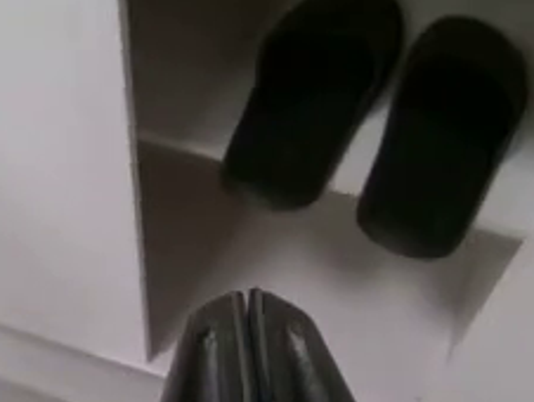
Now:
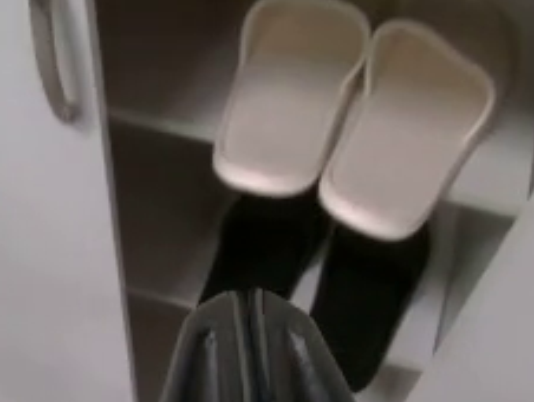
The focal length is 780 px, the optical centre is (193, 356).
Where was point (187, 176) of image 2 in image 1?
[214, 10]
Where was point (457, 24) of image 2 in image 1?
out of view
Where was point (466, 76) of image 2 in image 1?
out of view
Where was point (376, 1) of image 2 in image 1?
out of view
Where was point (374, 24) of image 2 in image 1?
out of view
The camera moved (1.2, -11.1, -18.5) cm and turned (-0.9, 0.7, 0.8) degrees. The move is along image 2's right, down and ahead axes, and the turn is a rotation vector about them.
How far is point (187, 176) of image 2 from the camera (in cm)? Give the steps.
Match in image 1: (214, 10)
Lens distortion: small
Corrected for the turn = (214, 10) rotated by (0.9, -0.7, -0.8) degrees = (200, -5)
Shift in y = -5 - 176 = -181 px
Pixels from centre = -5 - 356 = -361 px
Depth = (focal length · move down - pixels from centre · move ahead) / shift = (780 · (-11.1) - (-361) · (-18.5)) / (-181) = (-8658 - 6678.5) / (-181) = -15336.5 / (-181) = 84.7 cm
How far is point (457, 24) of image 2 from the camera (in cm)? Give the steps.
Match in image 1: out of view, so can't triangulate
Depth ≈ 59.9 cm
